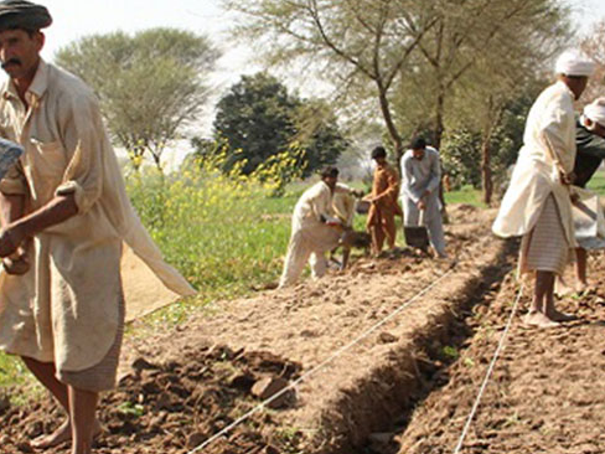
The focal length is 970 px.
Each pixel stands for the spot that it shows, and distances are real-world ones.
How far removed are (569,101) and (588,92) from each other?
147ft

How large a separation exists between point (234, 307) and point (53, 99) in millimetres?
6137

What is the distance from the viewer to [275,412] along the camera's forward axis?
5142 mm

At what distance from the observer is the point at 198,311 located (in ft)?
30.1

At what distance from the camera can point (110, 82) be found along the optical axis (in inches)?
1853

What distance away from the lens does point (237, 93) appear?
45400 mm

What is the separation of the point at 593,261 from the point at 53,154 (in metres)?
8.73

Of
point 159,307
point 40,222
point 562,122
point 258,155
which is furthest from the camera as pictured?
point 258,155

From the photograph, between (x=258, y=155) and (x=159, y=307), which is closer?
(x=159, y=307)

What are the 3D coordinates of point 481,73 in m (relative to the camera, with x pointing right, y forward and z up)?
(3.99, 21.56, 3.41)

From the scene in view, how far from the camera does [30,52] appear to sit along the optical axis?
352 cm

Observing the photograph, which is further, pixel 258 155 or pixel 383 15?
pixel 258 155

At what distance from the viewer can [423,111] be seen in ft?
72.4

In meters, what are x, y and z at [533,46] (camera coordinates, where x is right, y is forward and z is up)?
(5.91, 24.75, 4.61)

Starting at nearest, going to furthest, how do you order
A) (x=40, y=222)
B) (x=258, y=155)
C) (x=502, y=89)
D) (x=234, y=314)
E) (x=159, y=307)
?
(x=40, y=222) → (x=159, y=307) → (x=234, y=314) → (x=502, y=89) → (x=258, y=155)

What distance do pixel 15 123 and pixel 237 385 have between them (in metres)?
2.21

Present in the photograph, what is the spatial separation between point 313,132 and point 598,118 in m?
12.6

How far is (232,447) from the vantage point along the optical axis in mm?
4374

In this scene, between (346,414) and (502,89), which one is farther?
(502,89)

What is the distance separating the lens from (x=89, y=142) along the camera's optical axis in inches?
138

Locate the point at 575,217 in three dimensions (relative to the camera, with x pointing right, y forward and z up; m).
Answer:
(2.32, 8.21, 0.08)

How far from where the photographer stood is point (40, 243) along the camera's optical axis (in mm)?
3646

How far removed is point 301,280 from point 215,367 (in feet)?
22.7
